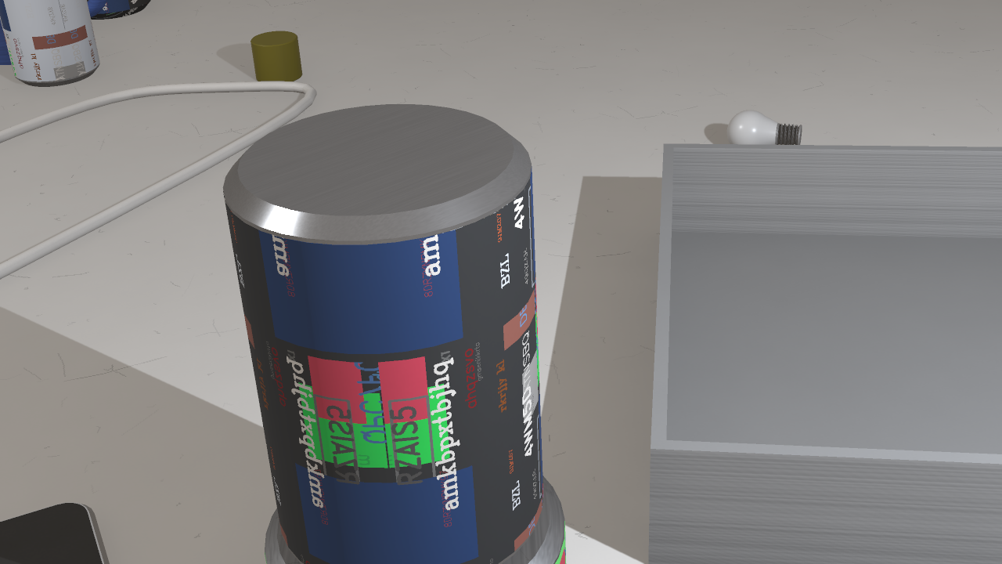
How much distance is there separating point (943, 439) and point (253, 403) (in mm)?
247

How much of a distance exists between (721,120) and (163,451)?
14.71 inches

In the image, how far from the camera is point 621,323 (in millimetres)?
502

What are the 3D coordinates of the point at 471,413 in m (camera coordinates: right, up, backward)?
(-0.007, -0.032, -0.297)

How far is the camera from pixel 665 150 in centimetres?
54.1

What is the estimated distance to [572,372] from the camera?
0.47 m

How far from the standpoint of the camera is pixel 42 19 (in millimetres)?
755

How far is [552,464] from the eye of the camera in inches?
16.69

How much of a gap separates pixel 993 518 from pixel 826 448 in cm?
5.2

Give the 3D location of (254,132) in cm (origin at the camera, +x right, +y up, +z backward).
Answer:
(-13.6, 8.2, -68.1)

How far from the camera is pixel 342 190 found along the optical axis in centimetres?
28.0

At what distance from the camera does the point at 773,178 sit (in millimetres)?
544

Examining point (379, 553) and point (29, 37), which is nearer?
point (379, 553)

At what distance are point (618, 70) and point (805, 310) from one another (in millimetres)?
300

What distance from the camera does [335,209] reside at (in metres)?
0.27

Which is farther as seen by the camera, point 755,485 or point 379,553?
point 755,485

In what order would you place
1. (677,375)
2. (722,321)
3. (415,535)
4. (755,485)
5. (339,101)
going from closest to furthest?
1. (415,535)
2. (755,485)
3. (677,375)
4. (722,321)
5. (339,101)
